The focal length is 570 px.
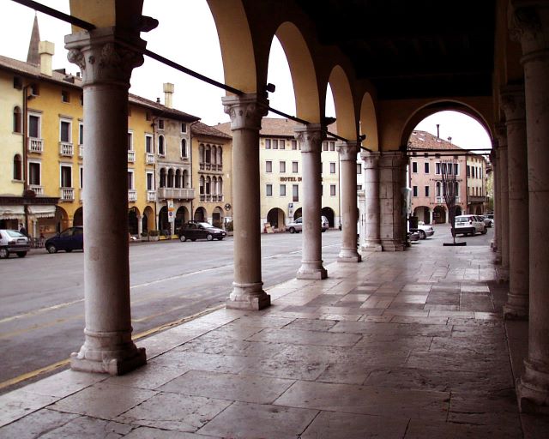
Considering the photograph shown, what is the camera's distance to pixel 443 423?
4074mm

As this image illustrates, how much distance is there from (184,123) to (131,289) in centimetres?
4049

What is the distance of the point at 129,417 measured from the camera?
14.1ft

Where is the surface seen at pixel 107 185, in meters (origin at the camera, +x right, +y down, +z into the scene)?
(-1.65, -0.33, 5.61)

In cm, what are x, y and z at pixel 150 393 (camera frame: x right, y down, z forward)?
(-106, 149, 486)

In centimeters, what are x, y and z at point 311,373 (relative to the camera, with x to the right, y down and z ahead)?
(35, 146, 539)

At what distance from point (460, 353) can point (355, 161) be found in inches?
420

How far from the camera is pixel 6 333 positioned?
8312mm

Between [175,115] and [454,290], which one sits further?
[175,115]

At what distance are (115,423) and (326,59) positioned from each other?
1068cm

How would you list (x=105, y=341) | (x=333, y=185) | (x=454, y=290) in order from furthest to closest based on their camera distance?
(x=333, y=185), (x=454, y=290), (x=105, y=341)

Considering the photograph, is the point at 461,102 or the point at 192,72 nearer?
the point at 192,72

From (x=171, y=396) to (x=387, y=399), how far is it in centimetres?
179

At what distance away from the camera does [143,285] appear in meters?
13.9

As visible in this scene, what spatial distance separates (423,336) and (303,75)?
7.21m

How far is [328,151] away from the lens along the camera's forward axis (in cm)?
6906

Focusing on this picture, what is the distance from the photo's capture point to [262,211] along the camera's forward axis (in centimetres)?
6531

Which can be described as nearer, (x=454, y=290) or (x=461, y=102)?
(x=454, y=290)

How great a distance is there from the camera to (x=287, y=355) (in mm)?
6066

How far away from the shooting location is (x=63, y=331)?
27.5 feet

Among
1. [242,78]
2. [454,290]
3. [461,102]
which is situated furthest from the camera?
[461,102]

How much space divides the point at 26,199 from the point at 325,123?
28.3 metres

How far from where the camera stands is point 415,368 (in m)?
5.49
